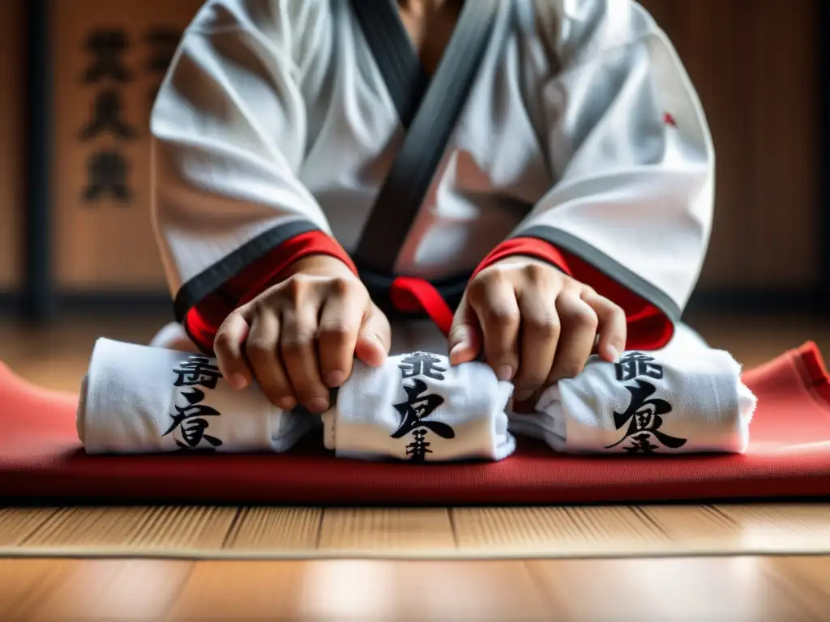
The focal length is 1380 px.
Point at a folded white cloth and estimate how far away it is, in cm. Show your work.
Pixel: (647, 406)
Endpoints: (511, 417), (755, 398)
Size in the image = sqrt((755 - 511)**2 + (417 - 398)**2) = 245 px
True size ~ 14.0 cm
Depth = focal length * true size / size in the image = 1380 * 14.0 / 245 = 78.9 cm
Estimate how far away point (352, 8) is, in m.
0.994
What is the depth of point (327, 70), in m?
0.988
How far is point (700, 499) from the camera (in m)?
0.774
